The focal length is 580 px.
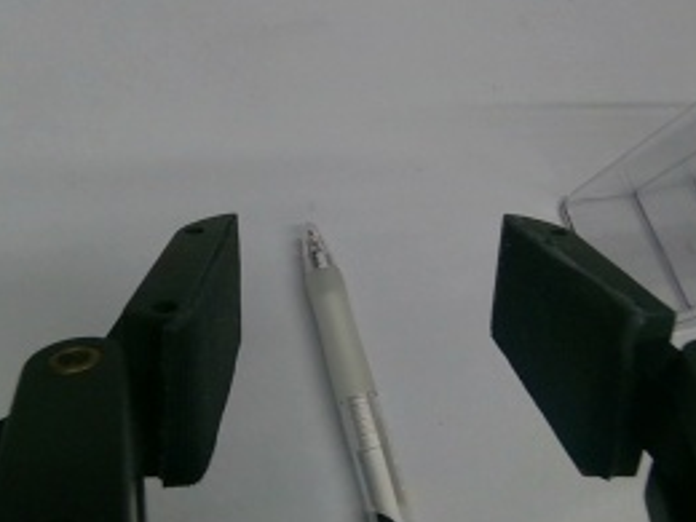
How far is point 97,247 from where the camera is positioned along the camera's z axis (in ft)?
0.531

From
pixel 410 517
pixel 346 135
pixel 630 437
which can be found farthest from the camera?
pixel 346 135

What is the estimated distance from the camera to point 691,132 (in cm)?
19.1

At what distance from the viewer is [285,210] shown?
188 mm

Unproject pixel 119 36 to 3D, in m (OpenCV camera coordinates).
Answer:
(-0.077, -0.076, 0.191)

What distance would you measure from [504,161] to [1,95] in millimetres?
177

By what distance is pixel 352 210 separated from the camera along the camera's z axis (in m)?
0.197

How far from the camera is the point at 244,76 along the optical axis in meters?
0.203

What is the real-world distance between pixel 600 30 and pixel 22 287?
280 millimetres

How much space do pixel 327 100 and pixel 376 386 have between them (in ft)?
0.343

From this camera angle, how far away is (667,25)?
0.313 metres

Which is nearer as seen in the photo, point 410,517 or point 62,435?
point 62,435

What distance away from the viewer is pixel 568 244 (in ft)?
0.315

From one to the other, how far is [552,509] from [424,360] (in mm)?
60

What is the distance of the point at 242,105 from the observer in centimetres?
19.8

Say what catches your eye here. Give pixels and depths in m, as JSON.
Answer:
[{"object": "pen", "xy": [360, 402], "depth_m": 0.163}]

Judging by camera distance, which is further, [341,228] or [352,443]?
[341,228]

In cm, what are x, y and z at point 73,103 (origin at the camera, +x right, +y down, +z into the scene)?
(-8.5, -4.9, 17.6)
